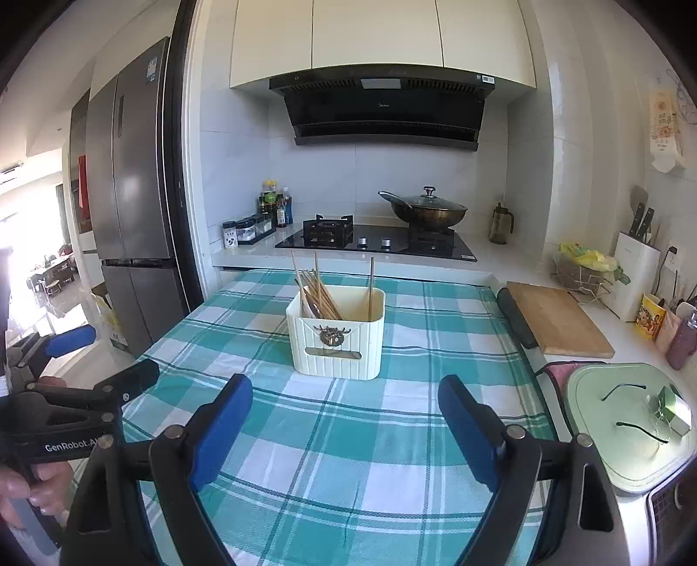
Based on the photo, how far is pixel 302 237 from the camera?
3.610ft

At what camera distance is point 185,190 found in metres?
0.791

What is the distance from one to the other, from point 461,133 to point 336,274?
0.886 meters

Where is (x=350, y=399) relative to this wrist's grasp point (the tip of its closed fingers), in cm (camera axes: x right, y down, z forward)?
(1.0, 12.9, 29.7)

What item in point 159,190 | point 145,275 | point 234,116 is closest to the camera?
point 159,190

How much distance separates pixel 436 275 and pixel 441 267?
0.092 feet

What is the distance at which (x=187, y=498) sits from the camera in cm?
4.9

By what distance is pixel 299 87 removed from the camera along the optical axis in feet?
2.747

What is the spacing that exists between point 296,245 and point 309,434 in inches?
30.29

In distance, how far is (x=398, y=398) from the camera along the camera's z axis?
428 millimetres

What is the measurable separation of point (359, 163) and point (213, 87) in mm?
806

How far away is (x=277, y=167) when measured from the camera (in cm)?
131.4

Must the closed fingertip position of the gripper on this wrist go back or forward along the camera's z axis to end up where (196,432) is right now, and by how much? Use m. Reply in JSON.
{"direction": "back", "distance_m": 0.053}

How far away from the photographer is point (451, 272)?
2.625 ft

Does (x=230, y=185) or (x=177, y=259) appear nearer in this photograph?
(x=177, y=259)

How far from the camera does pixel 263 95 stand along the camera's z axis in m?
1.003

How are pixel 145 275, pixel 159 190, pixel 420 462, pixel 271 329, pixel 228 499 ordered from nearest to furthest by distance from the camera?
pixel 228 499, pixel 420 462, pixel 271 329, pixel 159 190, pixel 145 275

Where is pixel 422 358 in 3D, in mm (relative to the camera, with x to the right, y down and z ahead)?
(158, 115, 515)

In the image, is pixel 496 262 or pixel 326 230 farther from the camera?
pixel 326 230

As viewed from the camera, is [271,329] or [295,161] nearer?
[271,329]

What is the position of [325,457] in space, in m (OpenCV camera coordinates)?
(-0.026, 0.218, 0.328)

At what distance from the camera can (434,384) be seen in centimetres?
45.1

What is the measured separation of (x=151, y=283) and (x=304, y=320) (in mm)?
1085

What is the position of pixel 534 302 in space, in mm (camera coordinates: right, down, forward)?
(475, 3, 546)

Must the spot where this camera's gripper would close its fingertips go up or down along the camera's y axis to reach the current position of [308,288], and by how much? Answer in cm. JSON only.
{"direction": "up", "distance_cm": 6.1}

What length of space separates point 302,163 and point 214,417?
1440 mm

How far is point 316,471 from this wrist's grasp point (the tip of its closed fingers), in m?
0.264
